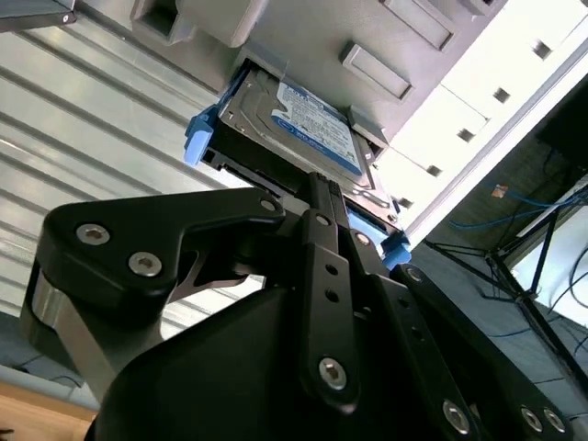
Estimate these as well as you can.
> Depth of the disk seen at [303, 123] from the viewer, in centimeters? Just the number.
20.7
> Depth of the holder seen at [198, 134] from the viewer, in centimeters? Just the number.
14.4
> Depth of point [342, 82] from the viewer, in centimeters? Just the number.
28.1
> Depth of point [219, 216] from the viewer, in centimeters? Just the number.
9.9
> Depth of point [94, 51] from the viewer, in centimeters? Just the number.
28.1
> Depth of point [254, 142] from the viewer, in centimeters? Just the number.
15.5
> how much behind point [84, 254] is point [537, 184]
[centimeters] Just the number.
115.4
